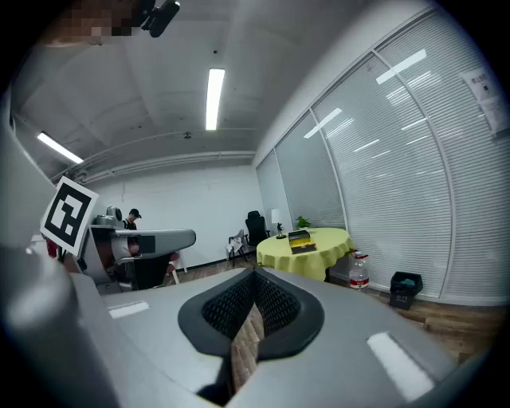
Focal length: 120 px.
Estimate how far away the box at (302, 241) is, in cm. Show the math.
Physical span ≈ 21.6 cm
Edges: (289, 244), (312, 240)
Span in the image = √((312 − 289)² + (244 − 240)²) = 23 px
Distance = focal length × physical span ÷ span in the image = 120 × 21.6 ÷ 23 = 112.7 cm
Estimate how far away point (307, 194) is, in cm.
176.5
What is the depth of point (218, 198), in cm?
309.4
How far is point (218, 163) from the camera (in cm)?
322.7
